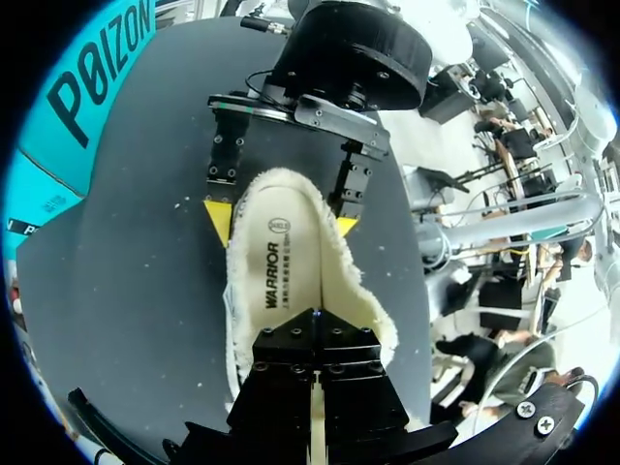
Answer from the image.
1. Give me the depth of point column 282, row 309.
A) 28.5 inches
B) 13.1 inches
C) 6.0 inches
C)
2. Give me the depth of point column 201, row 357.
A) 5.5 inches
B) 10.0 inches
A)
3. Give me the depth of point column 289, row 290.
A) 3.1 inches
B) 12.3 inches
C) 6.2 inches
C)
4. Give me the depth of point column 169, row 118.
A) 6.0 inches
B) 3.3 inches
A)
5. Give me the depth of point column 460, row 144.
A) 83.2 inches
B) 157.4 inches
A)
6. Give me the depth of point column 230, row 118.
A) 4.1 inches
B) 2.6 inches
A)
